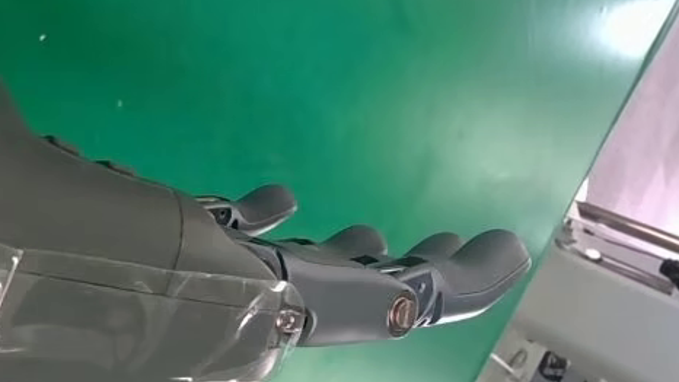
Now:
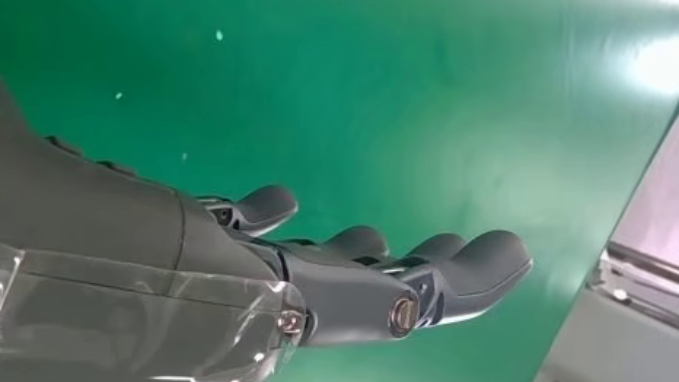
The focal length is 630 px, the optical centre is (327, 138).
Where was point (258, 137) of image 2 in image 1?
[213, 95]
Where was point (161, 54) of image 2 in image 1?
[106, 9]
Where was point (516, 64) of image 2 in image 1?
[479, 22]
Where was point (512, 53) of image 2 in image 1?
[474, 10]
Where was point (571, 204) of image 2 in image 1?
[538, 163]
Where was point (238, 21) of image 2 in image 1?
out of view
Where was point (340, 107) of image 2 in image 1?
[297, 64]
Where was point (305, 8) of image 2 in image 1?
out of view
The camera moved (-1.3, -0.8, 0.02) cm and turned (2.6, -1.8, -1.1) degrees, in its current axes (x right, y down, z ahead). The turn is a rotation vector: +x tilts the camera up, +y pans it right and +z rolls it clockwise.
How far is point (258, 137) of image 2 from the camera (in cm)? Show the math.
Same point in image 1: (213, 95)
Lens distortion: small
With the camera's turn undone = (213, 95) rotated by (-2.6, 1.8, 1.1) degrees = (234, 122)
Disparity in x = 234 − 258 = -24 px
Pixels from centre = 234 − 327 = -93 px
Depth = (focal length × move right − pixels from centre × move ahead) / disparity = (630 × (-1.3) − (-93) × 0.02) / (-24) = (-819 − (-1.86)) / (-24) = -817.14 / (-24) = 34.0 cm
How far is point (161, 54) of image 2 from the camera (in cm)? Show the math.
Same point in image 1: (106, 9)
Lens distortion: small
With the camera's turn undone = (106, 9) rotated by (-2.6, 1.8, 1.1) degrees = (132, 36)
Disparity in x = 132 − 161 = -29 px
Pixels from centre = 132 − 327 = -195 px
Depth = (focal length × move right − pixels from centre × move ahead) / disparity = (630 × (-1.3) − (-195) × 0.02) / (-29) = (-819 − (-3.9)) / (-29) = -815.1 / (-29) = 28.1 cm
